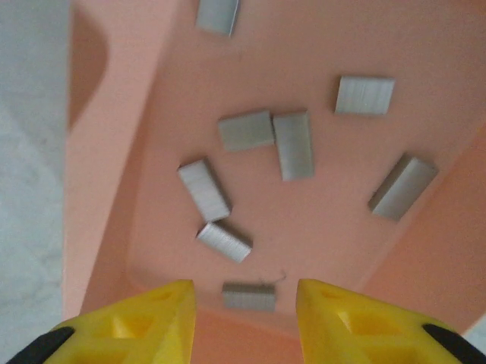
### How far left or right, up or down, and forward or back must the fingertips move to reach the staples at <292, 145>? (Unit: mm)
right: 18 mm, then up: 36 mm, then forward: 38 mm

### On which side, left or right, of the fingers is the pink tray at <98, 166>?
left

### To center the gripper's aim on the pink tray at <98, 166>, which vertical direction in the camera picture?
up

